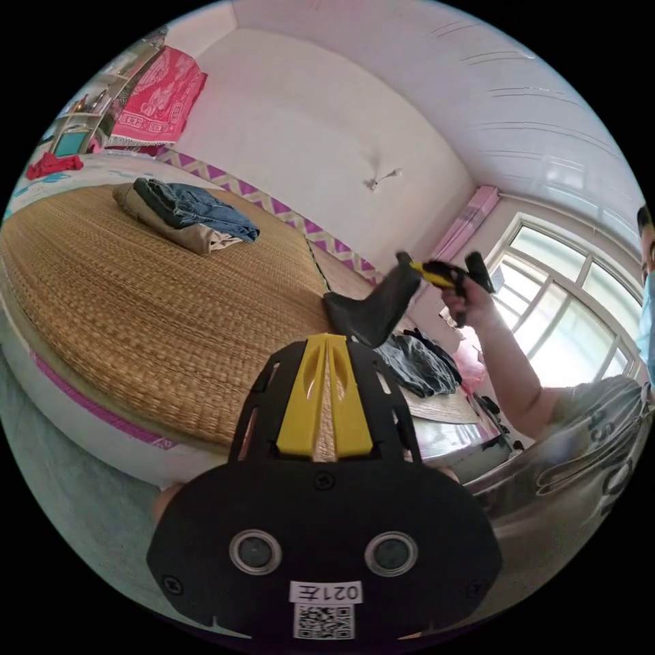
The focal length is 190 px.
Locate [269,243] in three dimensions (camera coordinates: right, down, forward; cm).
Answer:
(-37.6, -55.6, 108.6)

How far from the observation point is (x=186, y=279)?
37.7 centimetres

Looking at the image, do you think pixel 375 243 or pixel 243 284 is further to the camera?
pixel 375 243

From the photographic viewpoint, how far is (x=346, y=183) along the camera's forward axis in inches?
95.34

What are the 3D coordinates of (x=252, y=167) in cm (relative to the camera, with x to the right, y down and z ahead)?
(-110.9, -238.5, 202.0)

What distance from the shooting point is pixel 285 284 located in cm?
72.6

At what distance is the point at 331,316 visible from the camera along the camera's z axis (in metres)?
0.710

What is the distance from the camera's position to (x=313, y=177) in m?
2.299

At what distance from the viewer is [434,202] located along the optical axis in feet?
8.915

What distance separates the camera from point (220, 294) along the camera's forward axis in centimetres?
42.2

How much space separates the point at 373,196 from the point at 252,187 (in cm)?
188.2

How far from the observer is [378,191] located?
254.7cm

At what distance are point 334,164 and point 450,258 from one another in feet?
8.319

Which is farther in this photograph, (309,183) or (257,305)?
(309,183)

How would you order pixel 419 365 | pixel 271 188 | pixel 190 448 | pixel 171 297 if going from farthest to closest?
pixel 271 188
pixel 419 365
pixel 171 297
pixel 190 448

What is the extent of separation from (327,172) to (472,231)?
274.0cm

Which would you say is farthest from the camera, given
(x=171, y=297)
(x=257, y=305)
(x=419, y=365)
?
(x=419, y=365)

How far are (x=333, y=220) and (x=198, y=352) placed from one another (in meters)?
3.103

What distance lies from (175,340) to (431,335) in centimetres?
322.4

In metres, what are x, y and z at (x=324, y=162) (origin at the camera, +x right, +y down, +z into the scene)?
(-0.075, -2.522, 2.170)

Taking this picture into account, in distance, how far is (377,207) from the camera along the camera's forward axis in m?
2.720

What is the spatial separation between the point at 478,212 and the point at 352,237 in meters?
2.480

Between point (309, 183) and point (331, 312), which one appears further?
point (309, 183)
